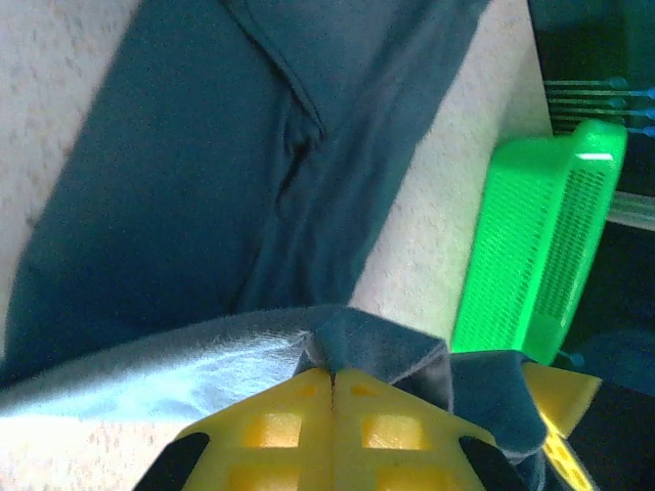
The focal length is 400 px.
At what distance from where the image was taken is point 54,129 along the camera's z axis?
0.17 meters

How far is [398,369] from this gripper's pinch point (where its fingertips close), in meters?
0.02

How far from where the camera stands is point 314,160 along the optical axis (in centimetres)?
26.6

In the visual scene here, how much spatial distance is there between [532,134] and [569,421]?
0.48 meters

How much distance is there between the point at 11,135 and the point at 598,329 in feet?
2.52

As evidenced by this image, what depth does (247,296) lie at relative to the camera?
260 millimetres

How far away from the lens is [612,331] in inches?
24.77

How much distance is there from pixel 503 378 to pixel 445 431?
0.496ft

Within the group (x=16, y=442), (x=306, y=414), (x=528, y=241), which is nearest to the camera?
(x=306, y=414)

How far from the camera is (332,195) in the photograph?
0.959ft

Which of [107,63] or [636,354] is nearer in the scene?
[107,63]

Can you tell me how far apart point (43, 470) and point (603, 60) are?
0.63 meters

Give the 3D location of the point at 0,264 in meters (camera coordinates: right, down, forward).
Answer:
(-0.143, 0.008, 0.172)

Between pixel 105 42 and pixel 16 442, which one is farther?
pixel 16 442

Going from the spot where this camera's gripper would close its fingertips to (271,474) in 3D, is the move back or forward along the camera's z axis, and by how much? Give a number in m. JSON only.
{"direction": "back", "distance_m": 0.035}

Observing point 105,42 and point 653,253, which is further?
point 653,253

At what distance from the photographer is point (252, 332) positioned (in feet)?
0.40

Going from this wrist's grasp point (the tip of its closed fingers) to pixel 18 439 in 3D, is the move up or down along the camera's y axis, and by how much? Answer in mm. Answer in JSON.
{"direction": "down", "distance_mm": 64}

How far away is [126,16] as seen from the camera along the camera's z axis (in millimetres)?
177

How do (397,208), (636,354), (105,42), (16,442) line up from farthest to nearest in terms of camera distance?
(636,354)
(397,208)
(16,442)
(105,42)

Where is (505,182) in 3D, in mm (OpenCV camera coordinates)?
(208, -73, 464)

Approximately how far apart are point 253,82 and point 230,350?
0.16m

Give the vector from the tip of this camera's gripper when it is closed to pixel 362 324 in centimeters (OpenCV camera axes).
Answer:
(0.9, -1.2, 1.8)

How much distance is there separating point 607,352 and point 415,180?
0.49 meters

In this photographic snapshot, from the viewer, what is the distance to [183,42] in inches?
7.72

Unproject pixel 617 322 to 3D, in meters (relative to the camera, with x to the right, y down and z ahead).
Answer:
(0.465, 0.125, 0.631)

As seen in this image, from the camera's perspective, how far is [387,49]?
11.56 inches
